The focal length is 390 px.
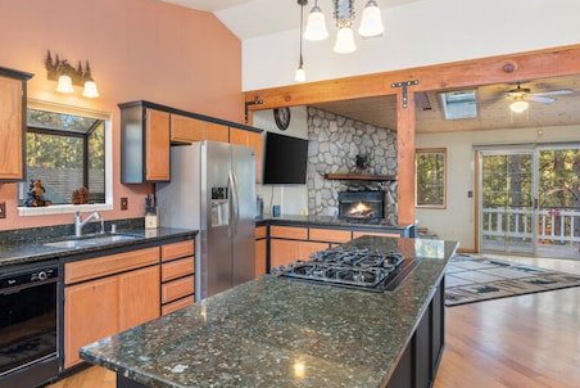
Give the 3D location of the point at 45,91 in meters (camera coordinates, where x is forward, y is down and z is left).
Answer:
(2.95, -0.81, 1.94)

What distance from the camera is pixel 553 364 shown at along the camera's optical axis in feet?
10.1

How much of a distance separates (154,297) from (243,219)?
4.35ft

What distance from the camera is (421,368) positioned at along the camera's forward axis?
7.05ft

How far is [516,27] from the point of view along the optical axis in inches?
154

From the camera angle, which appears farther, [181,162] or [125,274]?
[181,162]

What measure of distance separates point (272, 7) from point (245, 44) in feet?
2.87

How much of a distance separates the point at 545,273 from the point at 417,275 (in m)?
5.27

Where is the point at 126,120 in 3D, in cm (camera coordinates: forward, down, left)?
(357, -70, 155)

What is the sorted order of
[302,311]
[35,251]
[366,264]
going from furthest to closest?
[35,251] > [366,264] > [302,311]

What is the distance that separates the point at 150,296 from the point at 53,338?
0.83 meters

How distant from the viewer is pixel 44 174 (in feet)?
10.0

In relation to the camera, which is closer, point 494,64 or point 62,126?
point 62,126

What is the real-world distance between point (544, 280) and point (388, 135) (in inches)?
156

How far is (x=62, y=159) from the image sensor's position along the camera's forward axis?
3207 millimetres

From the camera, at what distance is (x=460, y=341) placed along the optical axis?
347cm

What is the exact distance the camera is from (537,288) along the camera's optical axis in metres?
5.22

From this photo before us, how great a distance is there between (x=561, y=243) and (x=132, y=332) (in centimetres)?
865

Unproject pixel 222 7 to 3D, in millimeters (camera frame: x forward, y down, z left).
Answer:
(4520, -2192, 802)

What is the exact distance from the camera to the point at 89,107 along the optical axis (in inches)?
130

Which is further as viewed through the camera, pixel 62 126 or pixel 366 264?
pixel 62 126

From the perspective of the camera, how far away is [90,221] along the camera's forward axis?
3285mm

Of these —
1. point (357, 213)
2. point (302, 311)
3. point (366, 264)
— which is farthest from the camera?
point (357, 213)
